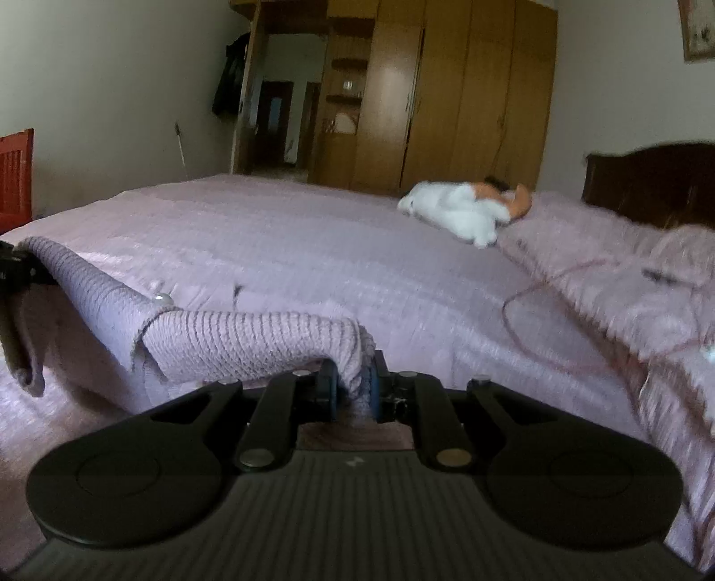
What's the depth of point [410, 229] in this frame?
About 41.5 in from the camera.

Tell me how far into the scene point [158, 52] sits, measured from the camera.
Around 66.8 in.

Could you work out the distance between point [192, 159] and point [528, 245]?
Around 109.2 in.

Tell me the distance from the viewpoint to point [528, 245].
35.3 in or so.

